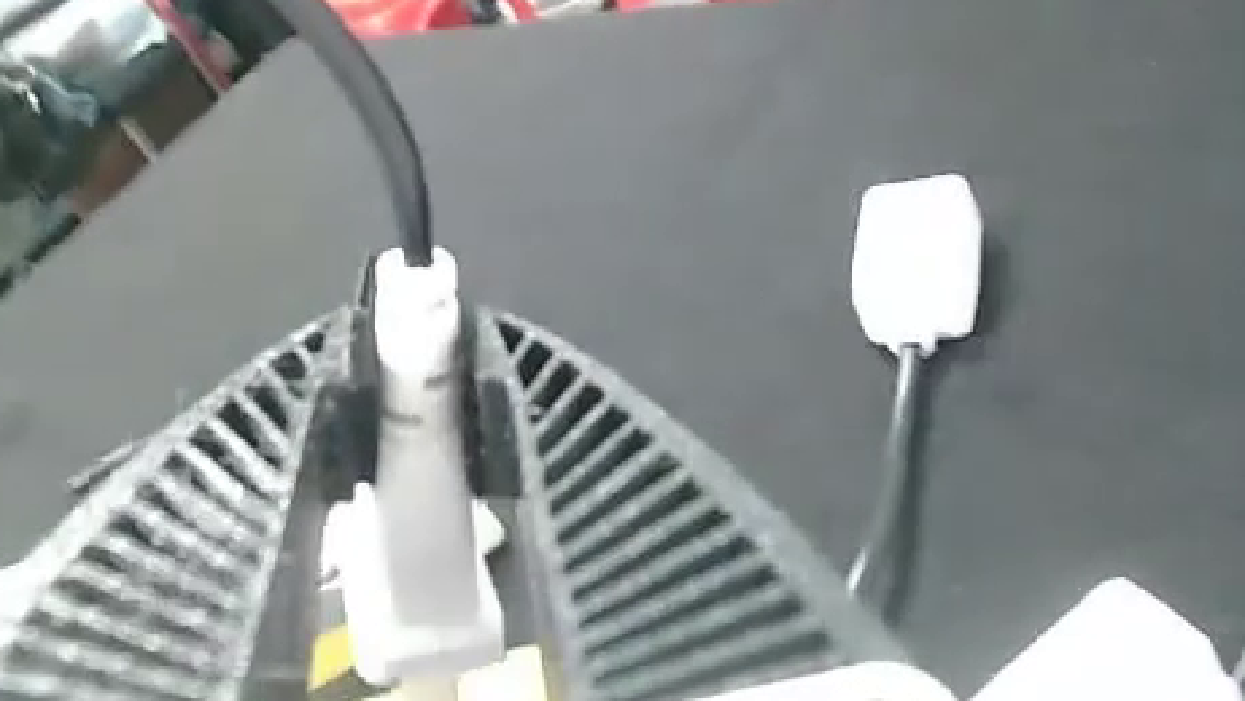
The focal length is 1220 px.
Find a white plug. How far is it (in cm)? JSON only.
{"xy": [917, 227], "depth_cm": 34.6}
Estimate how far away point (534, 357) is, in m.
0.123
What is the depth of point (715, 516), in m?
0.100
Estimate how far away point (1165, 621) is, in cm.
22.0
